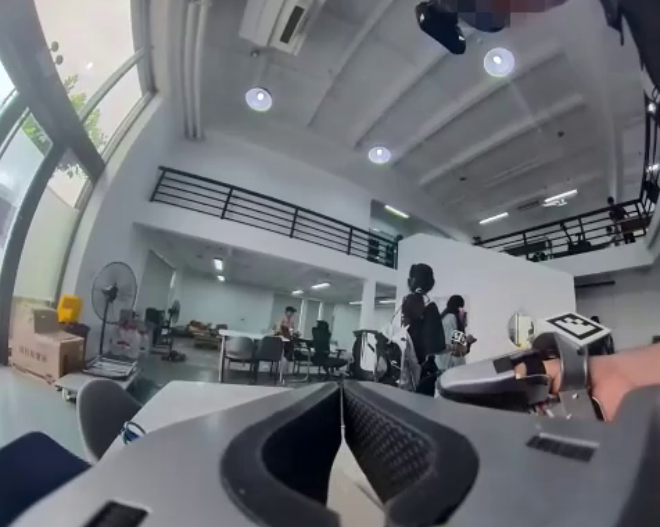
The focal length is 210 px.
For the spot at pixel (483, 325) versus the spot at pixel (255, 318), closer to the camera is the spot at pixel (483, 325).
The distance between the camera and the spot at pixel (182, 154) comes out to 12.7 feet.
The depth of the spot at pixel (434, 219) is 23.1 feet.
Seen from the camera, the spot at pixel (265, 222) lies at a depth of 14.6 feet.
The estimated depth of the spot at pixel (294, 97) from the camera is 14.0 feet.
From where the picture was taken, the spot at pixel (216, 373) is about 11.4 feet away.
